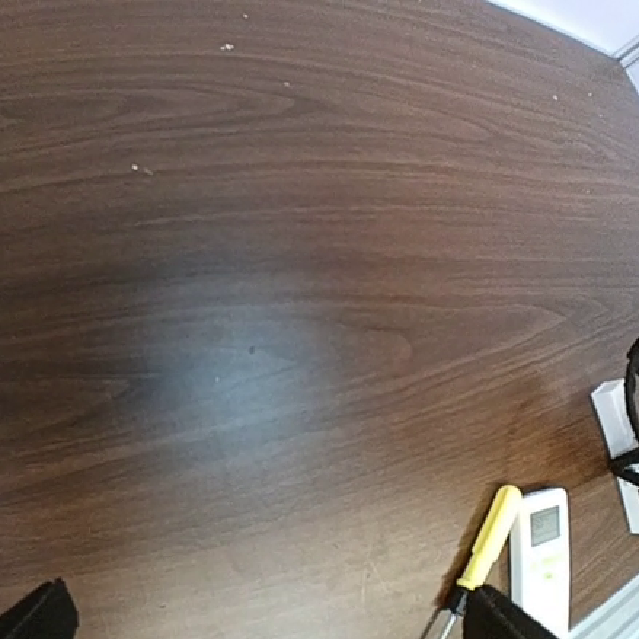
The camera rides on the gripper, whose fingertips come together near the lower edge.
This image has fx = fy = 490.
the long white remote seen at (539, 539) L/R of the fingertips:
right
fingertip distance (the screwdriver seen at (494, 532)):
0.270 m
gripper approach offset of the long white remote seen at (539, 539):
0.169 m
